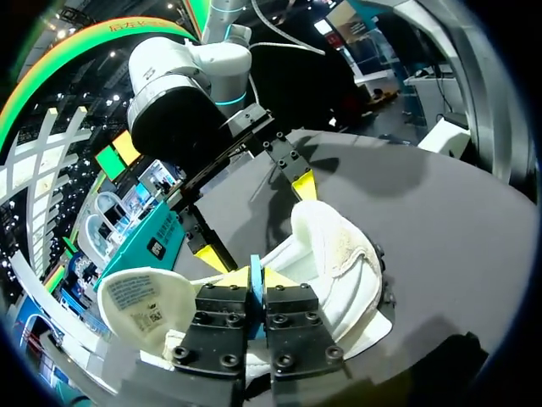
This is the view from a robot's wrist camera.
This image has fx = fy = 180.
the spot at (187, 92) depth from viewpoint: 3.8 inches
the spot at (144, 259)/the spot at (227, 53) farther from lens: the spot at (144, 259)
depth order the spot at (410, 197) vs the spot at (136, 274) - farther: the spot at (410, 197)
